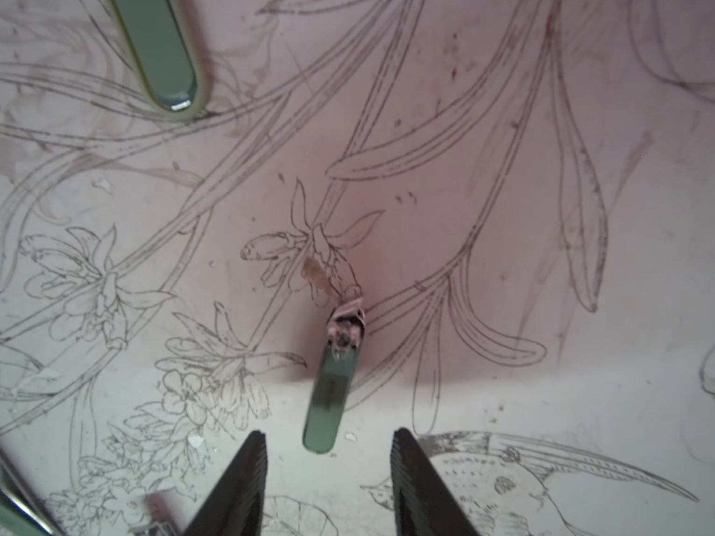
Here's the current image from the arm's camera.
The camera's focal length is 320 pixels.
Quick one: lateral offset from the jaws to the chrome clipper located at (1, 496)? 13.0 cm left
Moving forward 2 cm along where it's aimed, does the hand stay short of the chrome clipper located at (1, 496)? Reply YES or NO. NO
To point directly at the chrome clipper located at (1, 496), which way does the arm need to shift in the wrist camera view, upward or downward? down
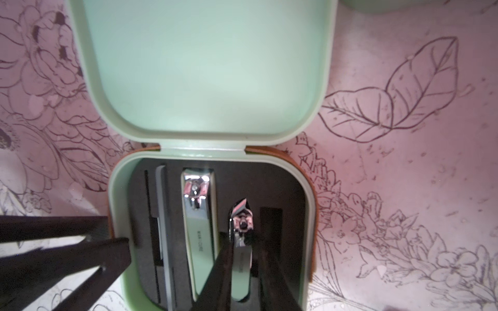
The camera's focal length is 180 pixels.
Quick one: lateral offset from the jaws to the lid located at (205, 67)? 1.8 cm left
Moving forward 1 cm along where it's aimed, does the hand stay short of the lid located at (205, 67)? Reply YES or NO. YES
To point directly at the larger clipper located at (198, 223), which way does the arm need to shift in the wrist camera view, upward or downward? up
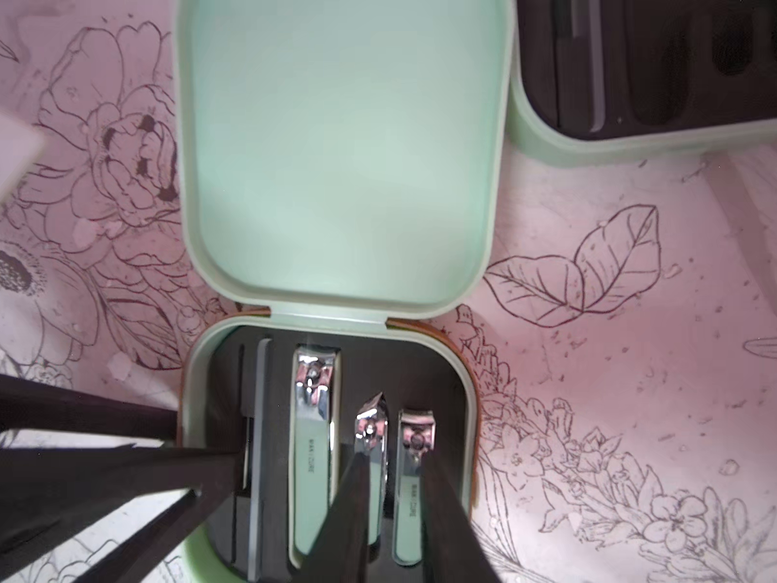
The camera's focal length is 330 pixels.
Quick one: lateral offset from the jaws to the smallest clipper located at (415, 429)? 0.7 cm right
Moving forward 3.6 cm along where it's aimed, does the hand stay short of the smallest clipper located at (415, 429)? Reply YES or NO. NO
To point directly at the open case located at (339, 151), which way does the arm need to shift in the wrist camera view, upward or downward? up
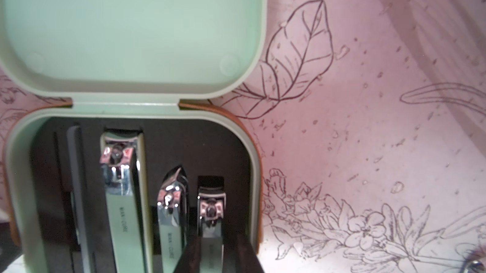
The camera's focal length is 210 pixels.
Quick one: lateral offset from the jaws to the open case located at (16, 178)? 8.7 cm left
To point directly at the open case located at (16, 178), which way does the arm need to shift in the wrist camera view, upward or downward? up
